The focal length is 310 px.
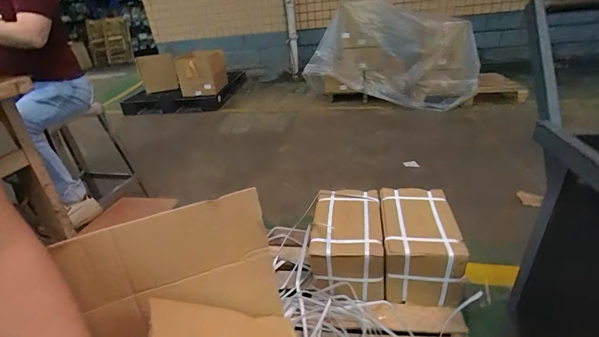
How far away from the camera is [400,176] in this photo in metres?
1.96

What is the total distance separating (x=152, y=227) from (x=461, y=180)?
178.7 centimetres

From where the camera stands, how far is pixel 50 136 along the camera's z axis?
48.29 inches

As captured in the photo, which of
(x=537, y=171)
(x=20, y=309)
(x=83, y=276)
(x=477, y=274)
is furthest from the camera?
(x=537, y=171)

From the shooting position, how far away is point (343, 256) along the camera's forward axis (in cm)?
86.9

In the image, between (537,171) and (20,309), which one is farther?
(537,171)

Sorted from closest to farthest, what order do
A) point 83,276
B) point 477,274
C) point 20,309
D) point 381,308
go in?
point 20,309, point 83,276, point 381,308, point 477,274

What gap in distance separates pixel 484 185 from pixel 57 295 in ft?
6.41

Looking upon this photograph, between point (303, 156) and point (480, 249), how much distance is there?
1.11 metres

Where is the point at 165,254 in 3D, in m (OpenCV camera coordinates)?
(-0.162, 0.104, 0.375)

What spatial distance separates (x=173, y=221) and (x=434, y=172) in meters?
1.77

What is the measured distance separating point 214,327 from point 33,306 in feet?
0.58

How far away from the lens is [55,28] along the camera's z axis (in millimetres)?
1153

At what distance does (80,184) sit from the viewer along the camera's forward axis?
4.162 feet

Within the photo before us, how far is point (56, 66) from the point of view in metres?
1.17

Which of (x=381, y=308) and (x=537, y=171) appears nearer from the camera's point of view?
(x=381, y=308)

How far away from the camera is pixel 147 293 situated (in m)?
0.39

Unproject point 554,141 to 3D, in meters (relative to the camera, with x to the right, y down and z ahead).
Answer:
(0.516, -0.055, 0.629)

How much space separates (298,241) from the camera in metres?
1.17

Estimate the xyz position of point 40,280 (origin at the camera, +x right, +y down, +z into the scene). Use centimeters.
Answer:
(-23.1, 10.0, 27.7)

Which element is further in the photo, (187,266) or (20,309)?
(187,266)

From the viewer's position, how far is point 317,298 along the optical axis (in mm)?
899

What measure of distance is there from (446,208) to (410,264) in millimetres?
268
